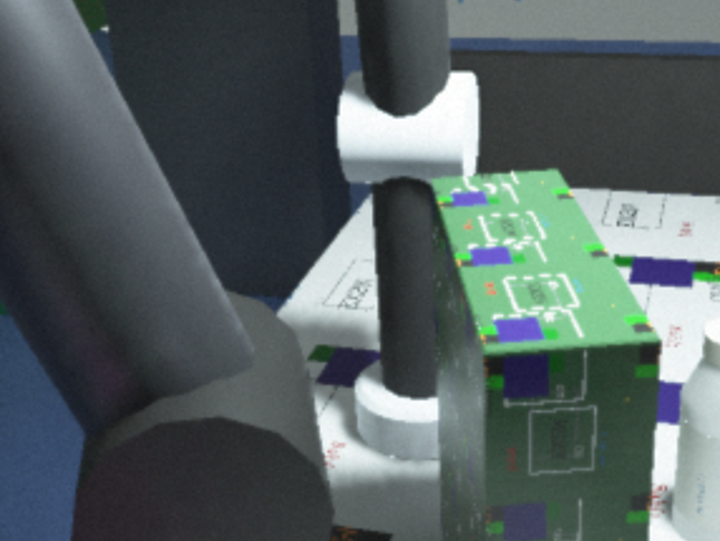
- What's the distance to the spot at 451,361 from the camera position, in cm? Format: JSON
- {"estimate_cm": 49.6}
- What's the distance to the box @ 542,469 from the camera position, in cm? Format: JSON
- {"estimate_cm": 40.5}
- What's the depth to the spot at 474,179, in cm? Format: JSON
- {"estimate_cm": 53.0}
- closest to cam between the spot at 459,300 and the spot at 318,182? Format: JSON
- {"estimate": "spot at 459,300"}
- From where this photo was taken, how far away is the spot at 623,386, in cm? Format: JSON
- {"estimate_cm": 39.2}
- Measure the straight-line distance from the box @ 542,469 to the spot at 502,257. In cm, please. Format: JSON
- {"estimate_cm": 9.0}
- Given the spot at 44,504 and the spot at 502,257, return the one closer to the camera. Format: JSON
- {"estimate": "spot at 502,257"}
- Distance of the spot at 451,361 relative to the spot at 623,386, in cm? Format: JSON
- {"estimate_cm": 11.7}
